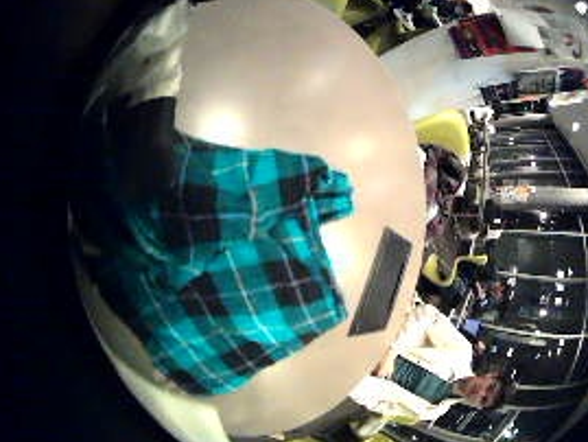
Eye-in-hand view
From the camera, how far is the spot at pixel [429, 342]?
19.3 in
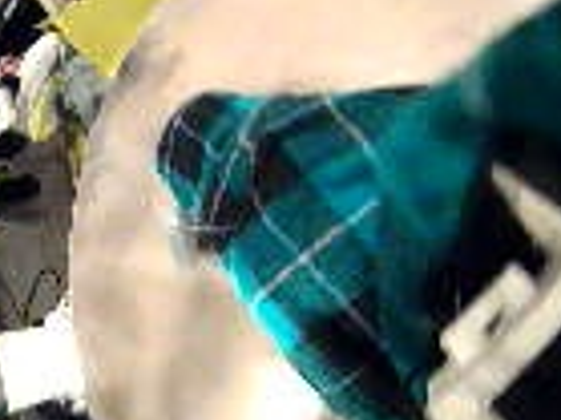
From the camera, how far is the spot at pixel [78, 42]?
25.8 in
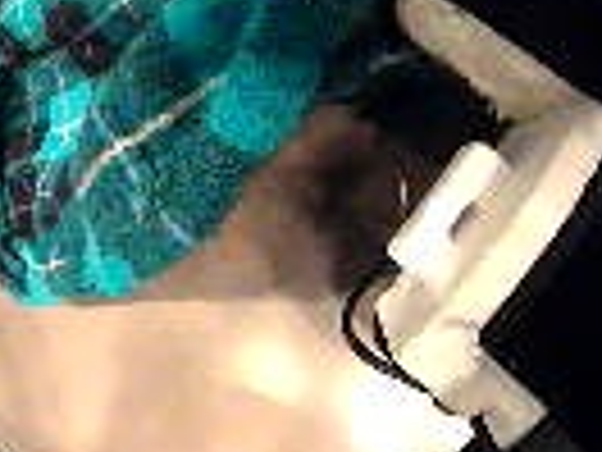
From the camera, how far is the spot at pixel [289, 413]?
5.8 in
